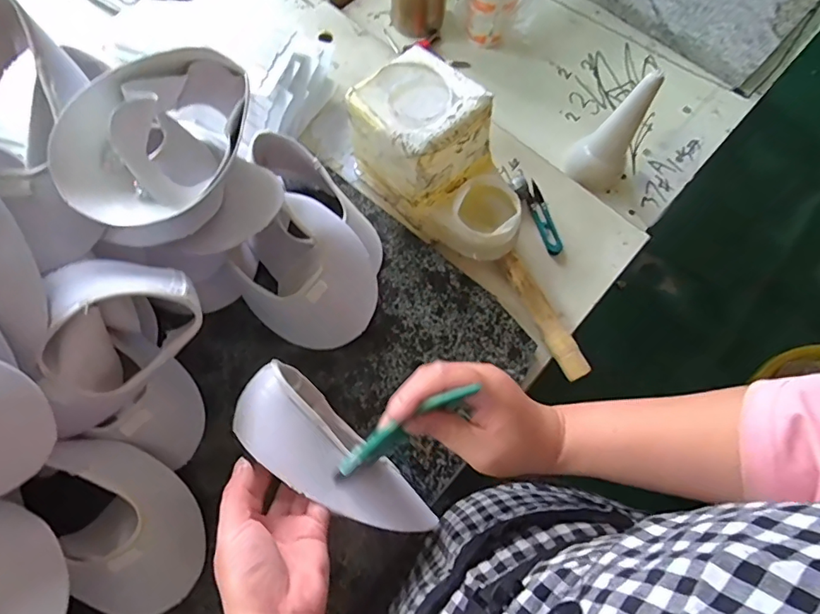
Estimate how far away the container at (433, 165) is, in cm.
53.3
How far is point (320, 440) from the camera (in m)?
0.378
